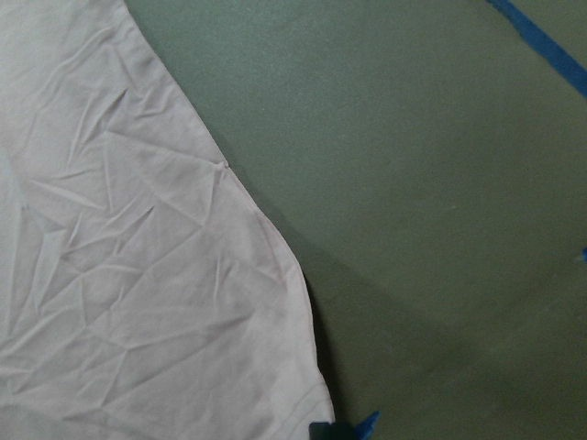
In this photo, of the point at (501,416) and the point at (404,52), the more distant one is the point at (404,52).
Along the camera's viewing axis, the point at (7,66) is 27.2 centimetres out.
Seen from the camera, the point at (522,35) lies at a depth of 21.7 centimetres.
The distance between the lens and the point at (456,145) is 21.3 centimetres.
